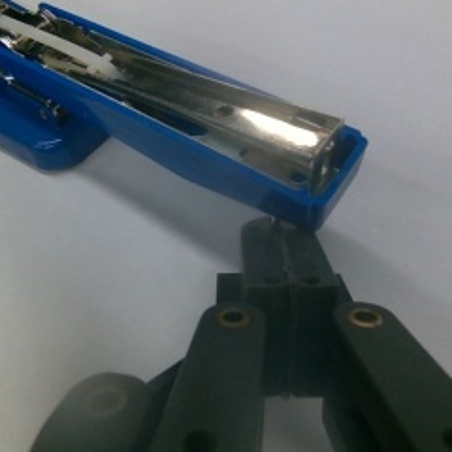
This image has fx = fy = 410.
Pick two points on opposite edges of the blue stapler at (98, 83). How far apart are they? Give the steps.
Physical span ≈ 4.5 cm
Edges: (65, 168), (118, 33)
Span in pixels = √((118 − 65)² + (168 − 33)²) = 145 px
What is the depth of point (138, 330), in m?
0.106
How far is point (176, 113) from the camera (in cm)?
10.0
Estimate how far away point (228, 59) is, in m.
0.163
